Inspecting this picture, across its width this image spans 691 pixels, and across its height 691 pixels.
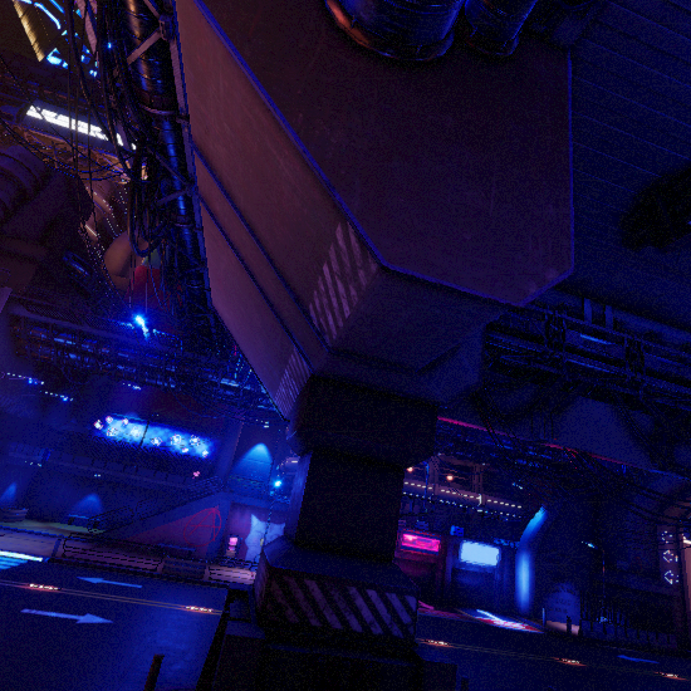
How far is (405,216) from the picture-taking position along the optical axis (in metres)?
4.76

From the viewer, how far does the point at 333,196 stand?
463 cm

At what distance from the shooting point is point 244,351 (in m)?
13.6

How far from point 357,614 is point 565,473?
98.1 ft

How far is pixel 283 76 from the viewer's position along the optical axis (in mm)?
5020

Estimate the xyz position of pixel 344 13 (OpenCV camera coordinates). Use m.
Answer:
(-0.01, -4.25, 5.42)

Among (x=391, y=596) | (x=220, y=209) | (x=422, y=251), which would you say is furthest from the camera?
(x=220, y=209)

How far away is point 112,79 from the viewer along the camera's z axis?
956 cm

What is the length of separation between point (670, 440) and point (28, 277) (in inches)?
1494

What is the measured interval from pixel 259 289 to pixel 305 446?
11.8 ft

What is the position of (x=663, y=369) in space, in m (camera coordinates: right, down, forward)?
(8.79, 0.71, 11.19)

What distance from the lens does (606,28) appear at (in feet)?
22.2

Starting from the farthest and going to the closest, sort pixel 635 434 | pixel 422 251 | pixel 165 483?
pixel 165 483 → pixel 635 434 → pixel 422 251

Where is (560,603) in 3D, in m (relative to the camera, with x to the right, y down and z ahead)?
(16.80, 20.20, 30.47)

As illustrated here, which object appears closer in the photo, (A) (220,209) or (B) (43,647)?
(A) (220,209)

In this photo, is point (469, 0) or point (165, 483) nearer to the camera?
point (469, 0)

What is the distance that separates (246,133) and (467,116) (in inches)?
120

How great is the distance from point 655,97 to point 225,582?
26.0m

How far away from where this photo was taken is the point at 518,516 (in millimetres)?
39686

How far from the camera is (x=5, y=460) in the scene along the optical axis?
26.6 meters

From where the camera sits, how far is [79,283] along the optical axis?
35.0 m

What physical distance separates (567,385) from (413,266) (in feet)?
42.1

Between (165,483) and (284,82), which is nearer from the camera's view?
(284,82)
